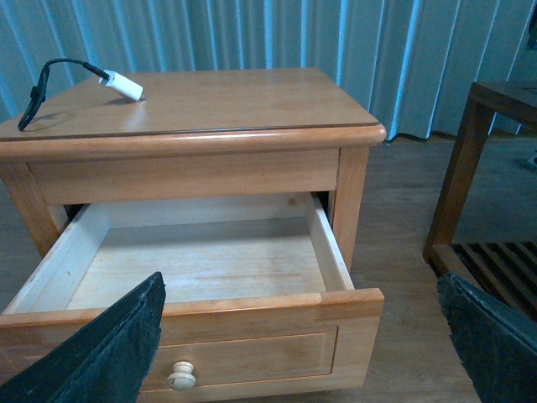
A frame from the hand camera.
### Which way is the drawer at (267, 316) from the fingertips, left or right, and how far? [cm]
left by 1.0

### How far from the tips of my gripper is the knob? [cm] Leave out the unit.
25.2

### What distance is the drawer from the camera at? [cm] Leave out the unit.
28.9

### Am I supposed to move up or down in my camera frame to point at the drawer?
down

